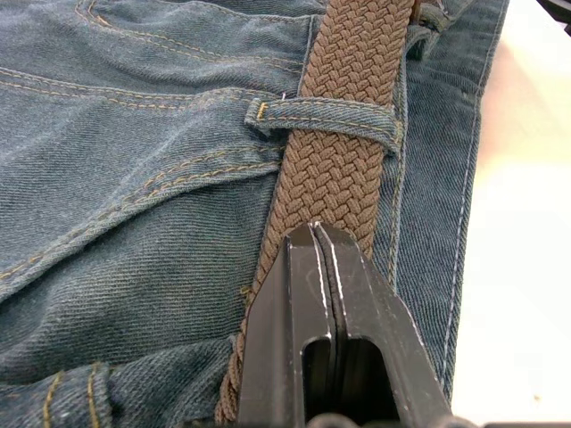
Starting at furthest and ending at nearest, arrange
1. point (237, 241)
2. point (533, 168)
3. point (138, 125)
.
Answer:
point (533, 168), point (138, 125), point (237, 241)

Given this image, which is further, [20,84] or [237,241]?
[20,84]

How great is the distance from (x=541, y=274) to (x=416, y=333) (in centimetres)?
9.0

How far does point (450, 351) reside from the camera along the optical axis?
96 millimetres

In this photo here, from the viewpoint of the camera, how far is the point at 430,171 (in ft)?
0.413

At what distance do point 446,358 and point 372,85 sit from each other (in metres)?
0.086

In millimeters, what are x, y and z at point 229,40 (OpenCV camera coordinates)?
(-24, -75, 152)

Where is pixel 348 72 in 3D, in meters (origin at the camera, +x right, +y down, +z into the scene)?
(0.022, -0.047, 0.118)

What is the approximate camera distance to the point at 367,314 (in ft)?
0.198

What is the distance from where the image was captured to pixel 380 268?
0.101 m

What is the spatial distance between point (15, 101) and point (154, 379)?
0.124 m

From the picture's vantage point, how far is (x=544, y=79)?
0.655ft

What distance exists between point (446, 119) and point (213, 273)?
11.4 cm

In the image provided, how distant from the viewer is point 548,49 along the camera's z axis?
22.0 cm

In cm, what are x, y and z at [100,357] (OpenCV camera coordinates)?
(-4.2, 3.4, 7.9)

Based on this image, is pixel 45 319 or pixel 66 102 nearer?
pixel 45 319

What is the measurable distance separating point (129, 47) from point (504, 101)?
18.6 cm

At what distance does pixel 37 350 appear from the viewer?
2.97 inches

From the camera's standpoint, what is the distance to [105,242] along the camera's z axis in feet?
0.306

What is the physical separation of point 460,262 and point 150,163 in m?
0.101

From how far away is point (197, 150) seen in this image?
0.108 m

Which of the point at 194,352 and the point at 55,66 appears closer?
the point at 194,352

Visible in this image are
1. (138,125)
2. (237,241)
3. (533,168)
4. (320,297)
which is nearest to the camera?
(320,297)
